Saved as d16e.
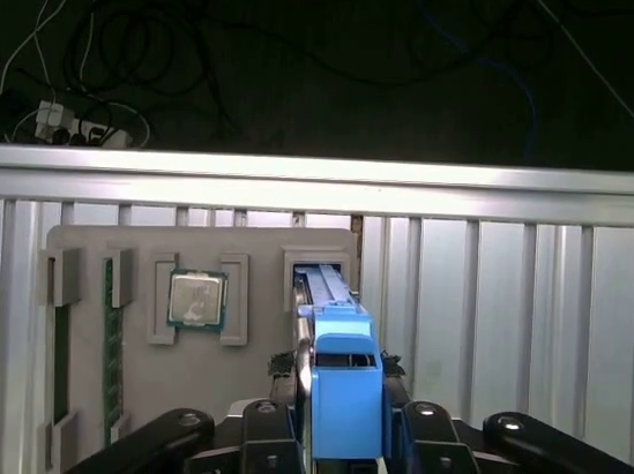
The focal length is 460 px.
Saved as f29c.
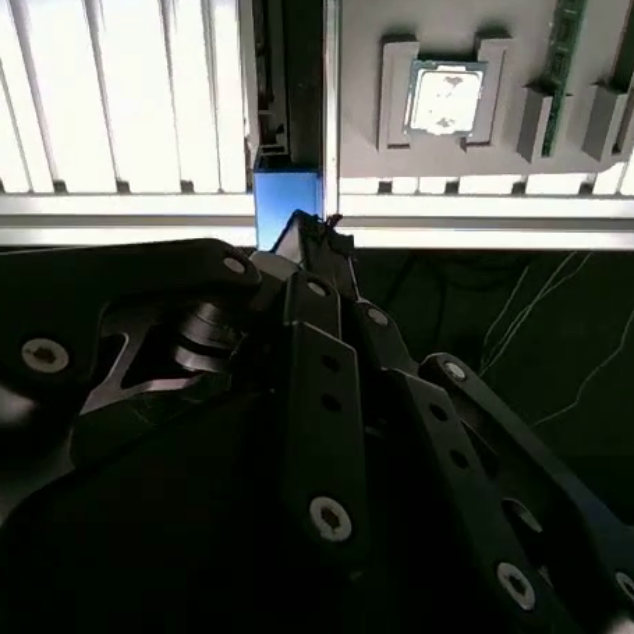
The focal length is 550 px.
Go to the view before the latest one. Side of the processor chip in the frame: left.
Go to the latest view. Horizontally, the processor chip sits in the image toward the right.
